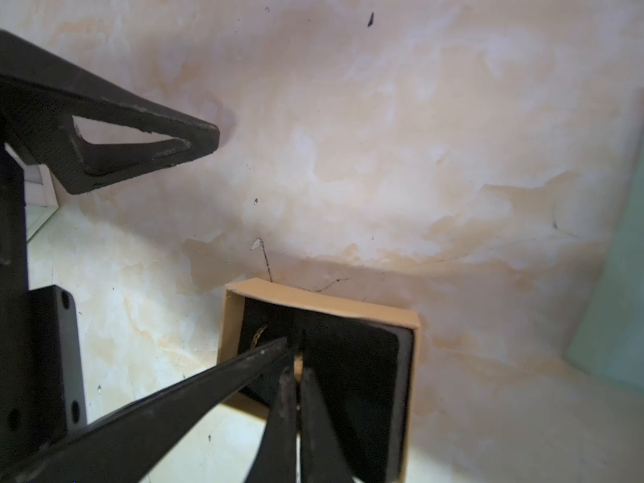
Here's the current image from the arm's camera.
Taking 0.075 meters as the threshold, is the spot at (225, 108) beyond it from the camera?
yep

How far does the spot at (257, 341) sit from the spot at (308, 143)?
About 0.091 meters apart.

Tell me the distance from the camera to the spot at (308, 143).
The spot at (308, 143) sits about 0.134 meters away.

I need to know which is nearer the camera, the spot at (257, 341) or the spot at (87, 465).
Going with the spot at (87, 465).

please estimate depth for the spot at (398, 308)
I'd estimate 0.119 meters.

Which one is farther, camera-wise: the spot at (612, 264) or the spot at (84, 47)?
It's the spot at (84, 47).

